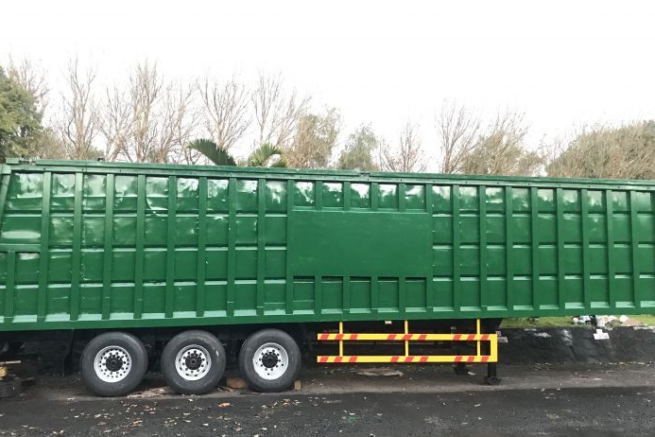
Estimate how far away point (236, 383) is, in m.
7.227
